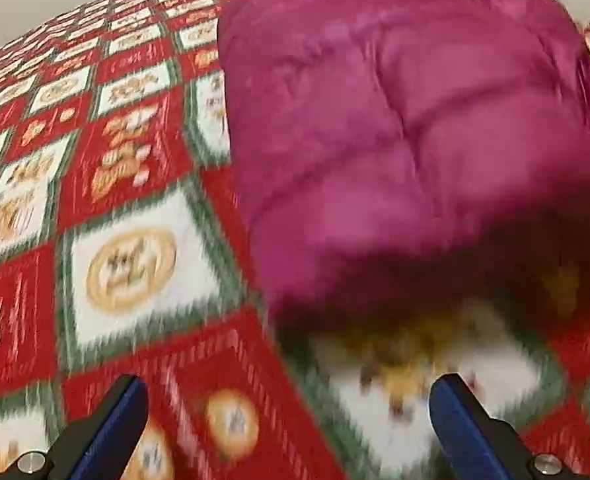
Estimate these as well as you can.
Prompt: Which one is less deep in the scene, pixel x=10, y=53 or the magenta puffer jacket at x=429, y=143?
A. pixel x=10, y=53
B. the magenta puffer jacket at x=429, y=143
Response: B.

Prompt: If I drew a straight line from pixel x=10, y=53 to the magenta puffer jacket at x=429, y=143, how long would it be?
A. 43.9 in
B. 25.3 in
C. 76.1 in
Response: A.

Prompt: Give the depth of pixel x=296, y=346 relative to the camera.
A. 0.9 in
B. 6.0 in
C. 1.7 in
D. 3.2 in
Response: B.

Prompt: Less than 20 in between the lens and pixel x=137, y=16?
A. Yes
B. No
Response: B.

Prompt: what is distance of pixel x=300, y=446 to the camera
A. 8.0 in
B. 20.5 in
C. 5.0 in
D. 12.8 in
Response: C.

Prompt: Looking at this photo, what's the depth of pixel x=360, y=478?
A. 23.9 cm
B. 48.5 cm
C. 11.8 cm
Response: C.

